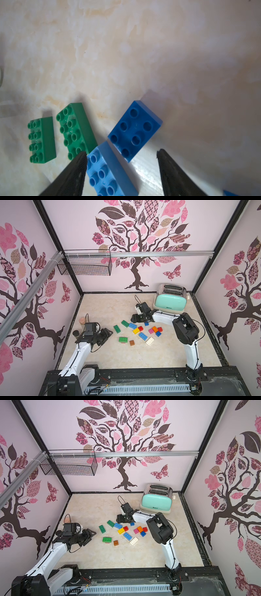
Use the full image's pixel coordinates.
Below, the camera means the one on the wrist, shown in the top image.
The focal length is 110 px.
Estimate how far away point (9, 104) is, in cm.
26.5
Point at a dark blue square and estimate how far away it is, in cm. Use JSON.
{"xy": [134, 130], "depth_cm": 10.6}
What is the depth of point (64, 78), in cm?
18.5
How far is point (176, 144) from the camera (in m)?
0.109
